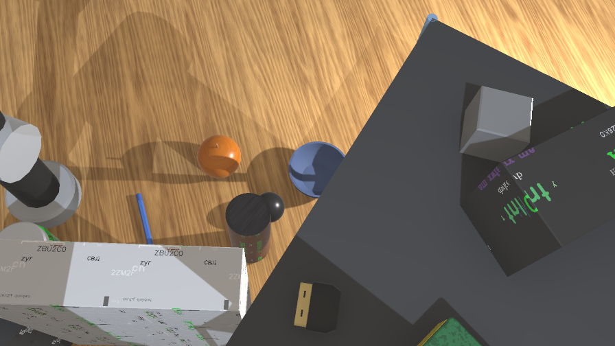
The offset in depth of the bowl at (x=314, y=167) relative to the block at (x=496, y=125) is 16.3 in.
The actual distance between the block at (x=496, y=125) and the pencil at (x=144, y=219) is close to 20.4 in.
The can at (x=250, y=225) is at a depth of 24.0 in.
The distance between the camera and the surface at (x=603, y=58) comes out to 36.1 in.
For the surface at (x=34, y=56) versus the surface at (x=445, y=109), closer to the camera is the surface at (x=445, y=109).
For the pencil at (x=144, y=219) versus the surface at (x=527, y=300), the deeper object is the pencil at (x=144, y=219).
In camera coordinates, the surface at (x=421, y=105) has a depth of 16.7 in.
